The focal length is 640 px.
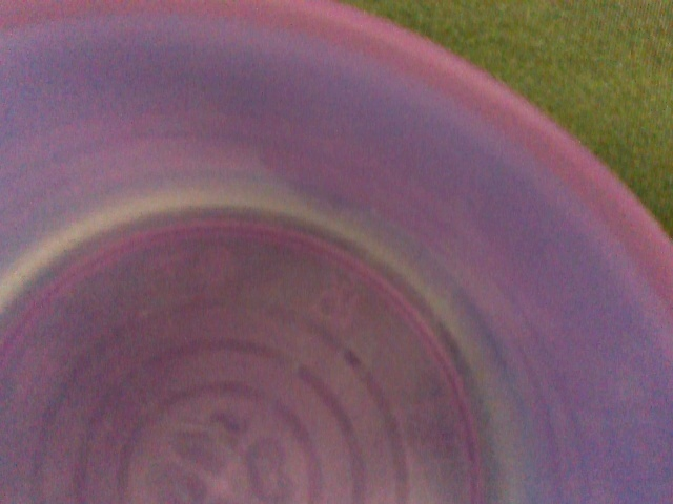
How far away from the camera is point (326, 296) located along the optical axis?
4.23 inches

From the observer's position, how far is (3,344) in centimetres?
10.8

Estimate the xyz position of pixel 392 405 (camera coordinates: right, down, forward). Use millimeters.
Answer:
(9, 26, 107)

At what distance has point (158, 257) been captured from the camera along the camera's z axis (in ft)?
0.354

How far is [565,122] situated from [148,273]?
7.4 centimetres

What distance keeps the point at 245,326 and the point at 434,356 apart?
0.106 feet

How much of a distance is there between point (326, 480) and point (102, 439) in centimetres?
3.8

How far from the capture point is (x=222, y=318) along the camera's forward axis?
107mm

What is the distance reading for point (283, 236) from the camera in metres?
0.108

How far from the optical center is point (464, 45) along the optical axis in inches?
4.27

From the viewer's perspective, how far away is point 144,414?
0.353 ft

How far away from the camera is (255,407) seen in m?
0.107

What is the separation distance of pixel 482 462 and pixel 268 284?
0.152 ft

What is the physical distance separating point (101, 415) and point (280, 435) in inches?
1.19

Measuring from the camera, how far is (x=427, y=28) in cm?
10.8

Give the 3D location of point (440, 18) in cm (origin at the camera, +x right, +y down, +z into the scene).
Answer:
(1.7, -4.0, 10.8)

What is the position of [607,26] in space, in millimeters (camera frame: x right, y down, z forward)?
(45, -38, 108)

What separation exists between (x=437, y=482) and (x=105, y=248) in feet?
0.222
